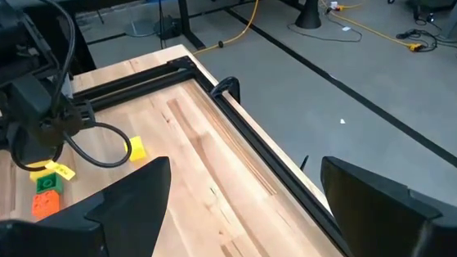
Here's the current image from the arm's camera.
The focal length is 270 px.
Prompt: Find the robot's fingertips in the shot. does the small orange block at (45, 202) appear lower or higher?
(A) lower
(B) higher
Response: (A) lower

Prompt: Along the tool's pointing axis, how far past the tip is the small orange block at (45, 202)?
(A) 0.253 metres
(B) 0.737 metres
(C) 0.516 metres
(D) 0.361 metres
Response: (A) 0.253 metres

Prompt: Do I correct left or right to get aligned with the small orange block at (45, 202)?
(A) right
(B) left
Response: (B) left

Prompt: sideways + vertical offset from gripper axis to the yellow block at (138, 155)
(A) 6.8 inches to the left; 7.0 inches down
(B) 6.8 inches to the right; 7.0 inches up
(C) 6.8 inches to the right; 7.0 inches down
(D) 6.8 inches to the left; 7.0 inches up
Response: (A) 6.8 inches to the left; 7.0 inches down

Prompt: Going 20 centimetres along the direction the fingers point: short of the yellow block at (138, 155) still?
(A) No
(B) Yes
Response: (B) Yes

